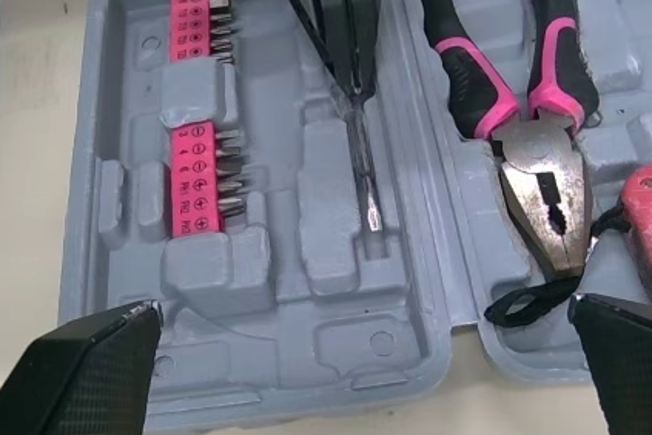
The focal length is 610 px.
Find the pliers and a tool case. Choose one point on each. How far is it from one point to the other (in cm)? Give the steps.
Pliers: pixel (543, 171), depth ≈ 19.4 cm
Tool case: pixel (290, 323), depth ≈ 19.2 cm
Gap across the image ≈ 9.4 cm
Depth gap = 19.4 - 19.2 = 0.2 cm
Straight-line distance = √(gap across the image² + depth gap²) = √(9.4² + 0.2²) = 9.4 cm
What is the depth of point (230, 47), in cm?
24.0
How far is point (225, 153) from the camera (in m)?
0.215
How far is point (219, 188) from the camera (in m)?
0.209
